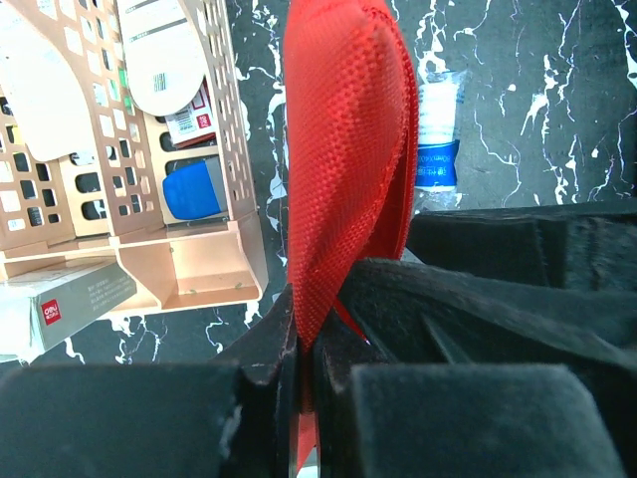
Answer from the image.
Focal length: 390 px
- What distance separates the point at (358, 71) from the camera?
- 6.6 cm
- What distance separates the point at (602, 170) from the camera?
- 32.7 cm
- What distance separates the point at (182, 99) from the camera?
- 27.5 cm
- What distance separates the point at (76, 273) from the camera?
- 25.7 cm
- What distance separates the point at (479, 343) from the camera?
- 8.5 cm
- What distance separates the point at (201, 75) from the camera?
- 27.1 cm
